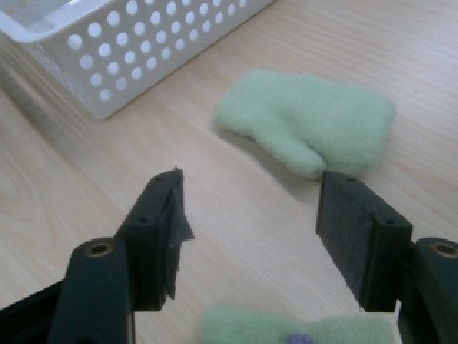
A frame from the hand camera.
Query: If the white basket located at (x=110, y=45) were slid to the green plush located at (x=317, y=119), which way would it move in the image, down or up?
a: down b: up
Result: a
Query: left or right: which way does the white basket located at (x=110, y=45) go to reach the green plush located at (x=317, y=119)?
a: left b: right
Result: b
